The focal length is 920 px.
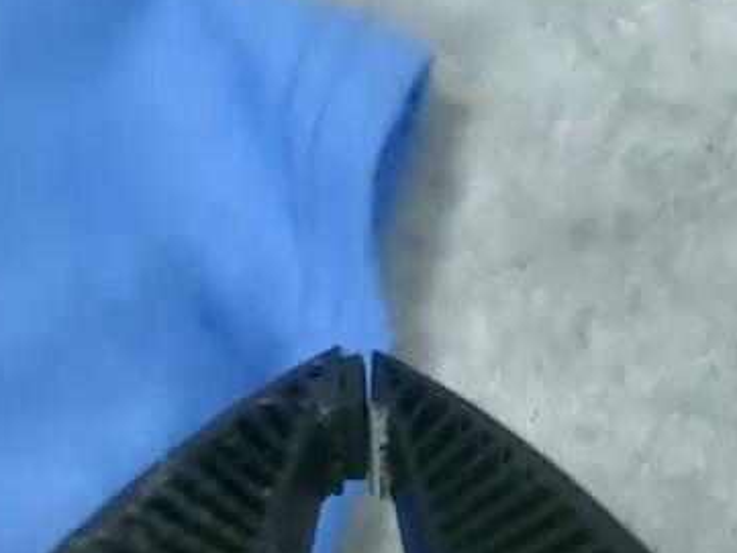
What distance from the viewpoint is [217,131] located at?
0.152 m

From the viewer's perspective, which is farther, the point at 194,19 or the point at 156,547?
the point at 194,19

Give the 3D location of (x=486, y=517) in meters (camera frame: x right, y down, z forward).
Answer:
(0.013, 0.026, 0.100)

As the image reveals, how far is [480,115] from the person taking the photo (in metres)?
0.163

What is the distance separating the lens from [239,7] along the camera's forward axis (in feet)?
0.489

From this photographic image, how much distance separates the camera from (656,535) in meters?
0.185

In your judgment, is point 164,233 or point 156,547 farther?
point 164,233

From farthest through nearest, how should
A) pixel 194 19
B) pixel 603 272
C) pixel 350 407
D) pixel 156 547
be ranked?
pixel 603 272
pixel 194 19
pixel 350 407
pixel 156 547

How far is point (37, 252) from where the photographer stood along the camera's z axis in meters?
0.155

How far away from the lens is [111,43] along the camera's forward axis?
15.0 cm

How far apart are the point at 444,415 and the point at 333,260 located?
4.2 cm

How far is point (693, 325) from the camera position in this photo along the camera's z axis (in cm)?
17.5

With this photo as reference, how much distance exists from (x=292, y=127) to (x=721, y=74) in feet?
0.256

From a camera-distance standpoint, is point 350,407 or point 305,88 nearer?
point 350,407

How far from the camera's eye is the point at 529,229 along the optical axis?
0.169 meters

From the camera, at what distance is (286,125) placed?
15.1 centimetres

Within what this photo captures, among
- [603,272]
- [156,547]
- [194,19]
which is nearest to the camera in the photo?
[156,547]

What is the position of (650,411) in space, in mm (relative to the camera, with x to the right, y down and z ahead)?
(55, 26, 179)

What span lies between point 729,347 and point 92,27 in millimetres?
128

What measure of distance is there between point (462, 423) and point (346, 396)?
0.016 m

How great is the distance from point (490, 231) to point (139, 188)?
0.062m

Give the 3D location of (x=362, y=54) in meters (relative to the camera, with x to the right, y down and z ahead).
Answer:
(-0.001, -0.036, 0.149)

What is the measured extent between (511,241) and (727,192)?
0.136ft
